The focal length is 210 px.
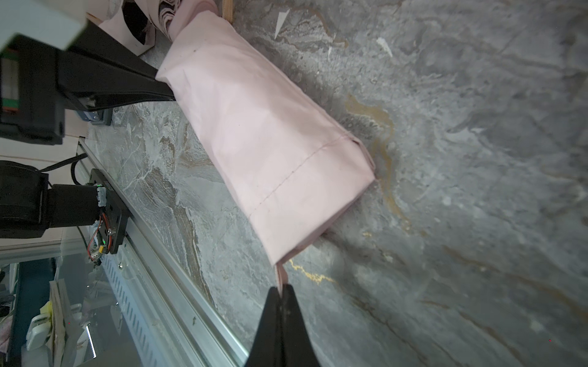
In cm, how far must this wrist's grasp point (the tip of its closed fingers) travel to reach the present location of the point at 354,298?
4.2

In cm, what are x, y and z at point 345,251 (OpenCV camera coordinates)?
(3.5, 3.7, 11.5)

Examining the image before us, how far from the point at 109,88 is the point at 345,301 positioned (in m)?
0.195

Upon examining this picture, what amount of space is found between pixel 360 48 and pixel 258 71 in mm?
61

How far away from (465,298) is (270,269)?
0.105 metres

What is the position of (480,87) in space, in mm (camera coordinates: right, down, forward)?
(85, -37, 88)

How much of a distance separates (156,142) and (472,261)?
312 mm

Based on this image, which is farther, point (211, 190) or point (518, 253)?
point (211, 190)

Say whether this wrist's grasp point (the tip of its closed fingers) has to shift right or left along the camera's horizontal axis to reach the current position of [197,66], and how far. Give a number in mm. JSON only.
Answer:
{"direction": "left", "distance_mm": 56}

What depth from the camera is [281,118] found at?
10.2 centimetres

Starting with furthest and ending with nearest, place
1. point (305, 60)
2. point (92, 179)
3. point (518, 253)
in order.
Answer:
1. point (92, 179)
2. point (305, 60)
3. point (518, 253)

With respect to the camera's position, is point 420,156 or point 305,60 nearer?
point 420,156

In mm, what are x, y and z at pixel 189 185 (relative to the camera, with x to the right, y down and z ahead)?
(-97, 5, 213)

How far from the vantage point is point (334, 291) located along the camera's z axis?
0.118 m

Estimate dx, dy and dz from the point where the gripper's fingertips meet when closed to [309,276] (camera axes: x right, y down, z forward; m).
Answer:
(0.016, 0.005, 0.032)

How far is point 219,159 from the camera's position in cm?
12.0

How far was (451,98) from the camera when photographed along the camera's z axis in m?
0.093

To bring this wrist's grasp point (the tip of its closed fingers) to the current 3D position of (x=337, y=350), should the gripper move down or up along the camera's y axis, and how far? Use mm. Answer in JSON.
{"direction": "down", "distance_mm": 38}

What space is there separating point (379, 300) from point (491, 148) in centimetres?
8.1

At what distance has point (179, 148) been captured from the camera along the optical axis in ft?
0.758

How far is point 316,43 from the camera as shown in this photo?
13.7cm

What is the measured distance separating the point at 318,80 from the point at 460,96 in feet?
0.246

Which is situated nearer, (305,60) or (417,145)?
(417,145)

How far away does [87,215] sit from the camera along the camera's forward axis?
318mm

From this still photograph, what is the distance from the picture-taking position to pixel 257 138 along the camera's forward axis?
0.351 ft

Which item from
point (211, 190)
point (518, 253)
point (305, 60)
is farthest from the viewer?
point (211, 190)

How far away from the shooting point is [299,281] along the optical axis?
0.429 feet
